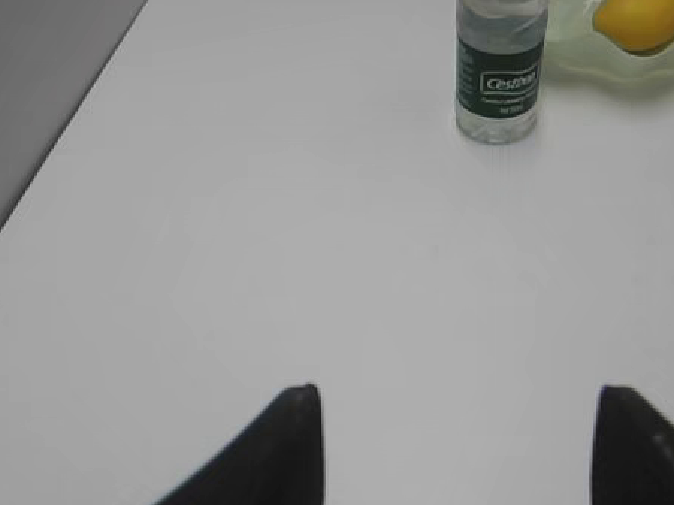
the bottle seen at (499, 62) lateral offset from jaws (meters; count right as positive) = +0.03
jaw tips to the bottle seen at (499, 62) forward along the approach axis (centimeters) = 38
